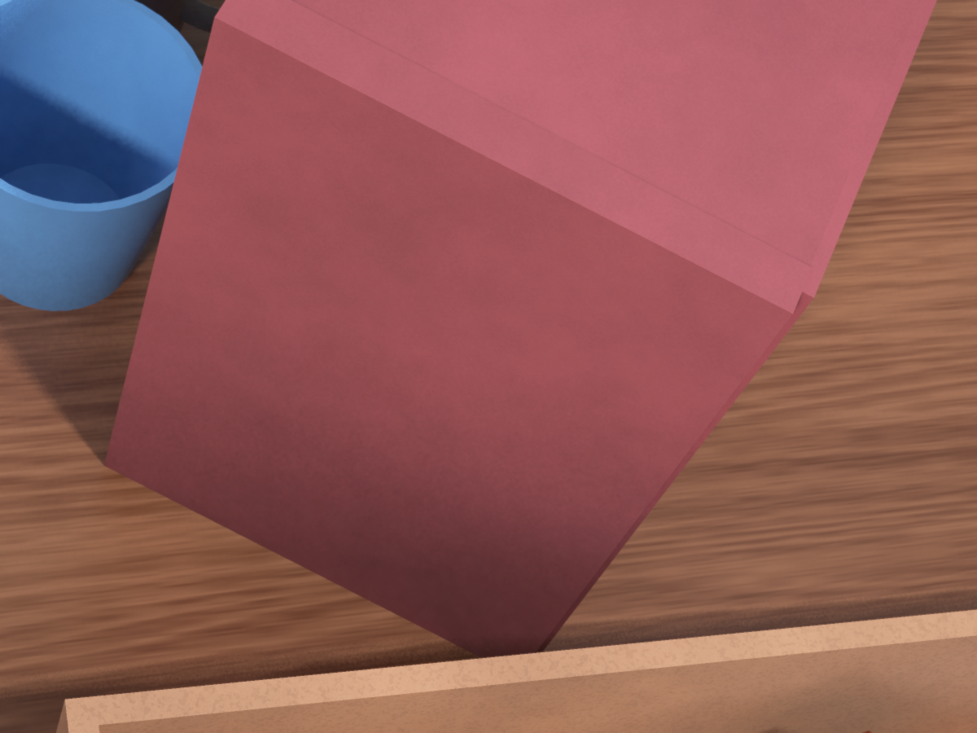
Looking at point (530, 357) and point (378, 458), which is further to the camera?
point (378, 458)

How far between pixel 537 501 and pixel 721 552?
0.549 ft

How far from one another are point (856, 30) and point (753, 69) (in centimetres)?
3.6

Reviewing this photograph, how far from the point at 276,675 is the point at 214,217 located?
203mm

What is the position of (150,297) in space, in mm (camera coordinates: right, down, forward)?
(-104, -21, 706)

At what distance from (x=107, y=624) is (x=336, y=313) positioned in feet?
0.586

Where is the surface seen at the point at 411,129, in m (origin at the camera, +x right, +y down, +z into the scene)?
(-0.020, -0.060, 0.585)

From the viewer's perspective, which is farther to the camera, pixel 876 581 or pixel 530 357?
pixel 876 581

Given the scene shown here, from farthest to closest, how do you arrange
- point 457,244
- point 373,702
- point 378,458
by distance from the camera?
point 378,458
point 373,702
point 457,244

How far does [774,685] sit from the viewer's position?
739mm

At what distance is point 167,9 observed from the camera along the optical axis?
2.847 ft

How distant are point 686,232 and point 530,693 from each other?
6.97 inches

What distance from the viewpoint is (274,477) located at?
0.769 meters

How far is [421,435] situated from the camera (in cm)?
70.7

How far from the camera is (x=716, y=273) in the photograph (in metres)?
0.583

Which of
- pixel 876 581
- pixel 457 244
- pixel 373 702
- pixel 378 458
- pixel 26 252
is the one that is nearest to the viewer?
pixel 457 244

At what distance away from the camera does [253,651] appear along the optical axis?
796 mm

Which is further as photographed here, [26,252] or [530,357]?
[26,252]

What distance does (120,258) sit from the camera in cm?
80.7

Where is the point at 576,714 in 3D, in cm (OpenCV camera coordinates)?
(2.8, 11.0, 72.7)

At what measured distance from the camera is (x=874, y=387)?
2.988ft

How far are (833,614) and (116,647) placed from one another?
0.875 feet

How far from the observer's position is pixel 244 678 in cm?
79.0
